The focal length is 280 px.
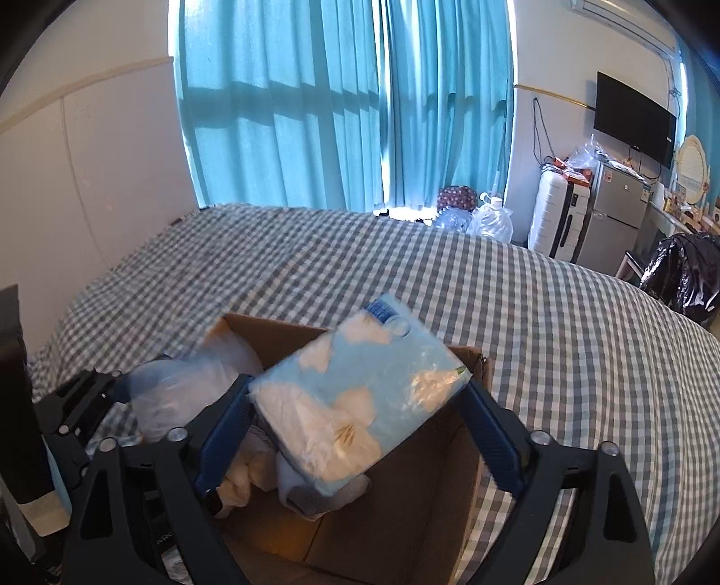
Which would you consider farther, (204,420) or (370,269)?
(370,269)

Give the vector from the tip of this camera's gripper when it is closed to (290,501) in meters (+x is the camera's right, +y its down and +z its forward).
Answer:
(-0.051, 0.108, 0.031)

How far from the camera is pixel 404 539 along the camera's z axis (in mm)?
162

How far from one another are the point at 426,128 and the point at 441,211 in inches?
26.00

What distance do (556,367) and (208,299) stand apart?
1.595 ft

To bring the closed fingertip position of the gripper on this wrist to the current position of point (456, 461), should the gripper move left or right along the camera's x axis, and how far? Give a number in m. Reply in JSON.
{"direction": "right", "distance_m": 0.068}

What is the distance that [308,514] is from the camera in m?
0.157

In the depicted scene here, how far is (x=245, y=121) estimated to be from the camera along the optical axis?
2.590 ft

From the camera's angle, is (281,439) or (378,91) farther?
(378,91)

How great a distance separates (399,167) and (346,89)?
883 mm

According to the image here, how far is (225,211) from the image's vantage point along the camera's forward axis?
0.637 metres

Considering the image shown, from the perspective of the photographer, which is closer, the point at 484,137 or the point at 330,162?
the point at 330,162

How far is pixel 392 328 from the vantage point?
109 millimetres

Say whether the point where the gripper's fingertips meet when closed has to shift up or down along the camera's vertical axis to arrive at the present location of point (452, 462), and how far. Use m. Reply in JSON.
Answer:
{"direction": "down", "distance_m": 0.085}

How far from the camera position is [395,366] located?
0.329ft

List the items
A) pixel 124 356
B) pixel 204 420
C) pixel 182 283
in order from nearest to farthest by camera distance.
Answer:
pixel 204 420 → pixel 124 356 → pixel 182 283

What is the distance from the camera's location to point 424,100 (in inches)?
62.01

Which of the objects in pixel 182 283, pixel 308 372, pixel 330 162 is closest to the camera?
pixel 308 372

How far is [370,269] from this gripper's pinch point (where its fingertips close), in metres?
0.283

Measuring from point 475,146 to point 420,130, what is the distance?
1.385 ft

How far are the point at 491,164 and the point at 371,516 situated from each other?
2166mm

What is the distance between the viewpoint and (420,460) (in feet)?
0.703

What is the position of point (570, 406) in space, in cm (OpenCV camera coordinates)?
(22.1, 10.9, 21.4)

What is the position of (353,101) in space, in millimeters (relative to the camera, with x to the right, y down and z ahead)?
(-38, -1162, 1299)

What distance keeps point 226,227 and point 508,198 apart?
1878 mm

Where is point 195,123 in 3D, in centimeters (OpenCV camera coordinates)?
(-50.7, -55.3, 61.5)

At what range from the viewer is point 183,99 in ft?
1.685
